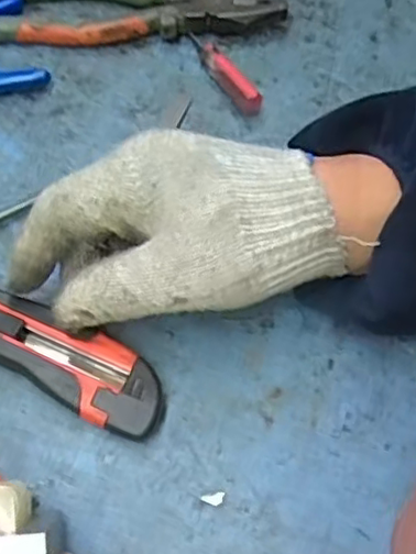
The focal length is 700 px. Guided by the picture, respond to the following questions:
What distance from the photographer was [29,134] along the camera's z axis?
1.343 feet

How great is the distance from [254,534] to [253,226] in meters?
0.136

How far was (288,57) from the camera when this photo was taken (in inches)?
18.02

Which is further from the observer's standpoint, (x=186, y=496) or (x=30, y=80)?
(x=30, y=80)

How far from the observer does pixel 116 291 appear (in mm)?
296

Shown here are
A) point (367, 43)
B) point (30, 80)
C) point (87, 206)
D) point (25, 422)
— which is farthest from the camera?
point (367, 43)

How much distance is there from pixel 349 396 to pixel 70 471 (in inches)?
5.39

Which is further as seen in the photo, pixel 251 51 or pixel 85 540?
pixel 251 51

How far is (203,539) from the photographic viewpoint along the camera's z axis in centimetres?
30.9

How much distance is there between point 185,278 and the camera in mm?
289

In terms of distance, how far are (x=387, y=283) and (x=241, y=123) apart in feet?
0.533

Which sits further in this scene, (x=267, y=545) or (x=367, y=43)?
(x=367, y=43)

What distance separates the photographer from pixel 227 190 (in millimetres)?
290

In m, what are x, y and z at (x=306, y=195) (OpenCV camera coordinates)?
(0.041, -0.035, 0.300)

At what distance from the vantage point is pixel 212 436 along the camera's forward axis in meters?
0.331

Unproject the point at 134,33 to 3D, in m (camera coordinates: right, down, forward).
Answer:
(-0.047, -0.156, 0.445)

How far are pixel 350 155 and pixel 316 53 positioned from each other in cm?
15.4

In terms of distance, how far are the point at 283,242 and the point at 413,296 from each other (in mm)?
64

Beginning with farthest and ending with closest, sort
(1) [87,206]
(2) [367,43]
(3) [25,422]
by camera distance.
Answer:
(2) [367,43] → (3) [25,422] → (1) [87,206]

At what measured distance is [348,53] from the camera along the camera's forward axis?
462 mm

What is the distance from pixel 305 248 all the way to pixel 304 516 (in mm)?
119

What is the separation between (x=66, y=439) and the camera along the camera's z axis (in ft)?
1.073

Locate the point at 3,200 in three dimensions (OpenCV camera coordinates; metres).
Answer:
(-0.115, -0.043, 0.387)
